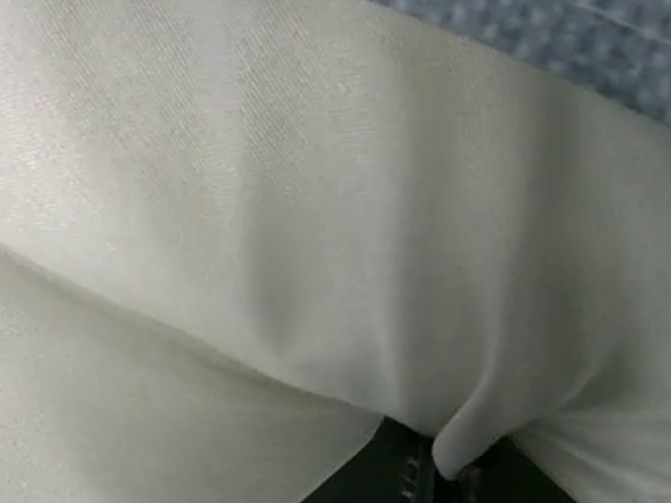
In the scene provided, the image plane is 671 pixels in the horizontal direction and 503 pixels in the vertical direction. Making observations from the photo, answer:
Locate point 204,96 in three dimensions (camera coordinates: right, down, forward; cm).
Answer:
(-1.7, -2.1, 10.7)

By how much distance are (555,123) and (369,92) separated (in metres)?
0.024

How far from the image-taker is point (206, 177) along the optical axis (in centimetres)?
11.1

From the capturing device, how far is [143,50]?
4.19 inches

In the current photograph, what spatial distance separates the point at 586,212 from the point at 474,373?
28 mm

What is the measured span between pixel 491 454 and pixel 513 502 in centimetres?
1.7

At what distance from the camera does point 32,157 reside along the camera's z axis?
0.378ft

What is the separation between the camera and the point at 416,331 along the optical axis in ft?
0.352

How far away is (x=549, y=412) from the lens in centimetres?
10.9

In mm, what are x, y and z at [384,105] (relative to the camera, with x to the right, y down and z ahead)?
(7, -19, 101)

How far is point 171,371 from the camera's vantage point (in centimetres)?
12.5

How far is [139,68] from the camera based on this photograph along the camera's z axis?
0.108m

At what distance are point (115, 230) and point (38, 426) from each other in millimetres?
36

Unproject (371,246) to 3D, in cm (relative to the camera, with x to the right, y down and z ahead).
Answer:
(0.5, -0.1, 10.7)

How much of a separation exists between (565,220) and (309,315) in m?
0.039

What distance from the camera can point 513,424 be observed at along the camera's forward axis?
0.353 ft

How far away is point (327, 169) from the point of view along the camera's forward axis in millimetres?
106

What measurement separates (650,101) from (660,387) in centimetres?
4.6
